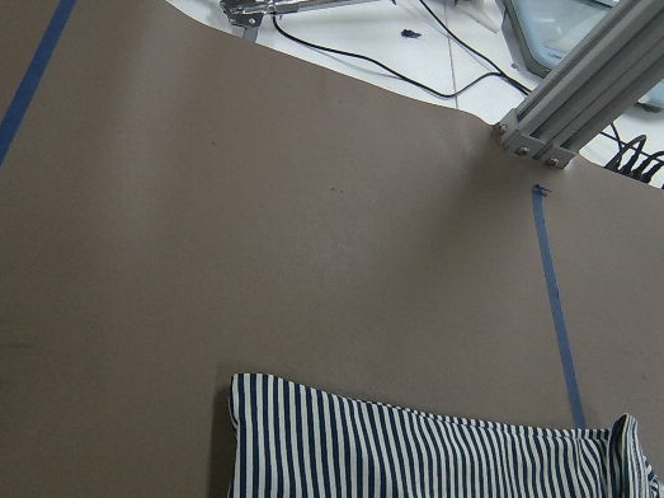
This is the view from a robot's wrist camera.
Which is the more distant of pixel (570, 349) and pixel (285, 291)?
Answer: Pixel (570, 349)
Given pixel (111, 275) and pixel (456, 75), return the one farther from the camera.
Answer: Pixel (456, 75)
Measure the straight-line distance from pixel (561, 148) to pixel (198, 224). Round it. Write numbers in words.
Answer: Thirteen inches
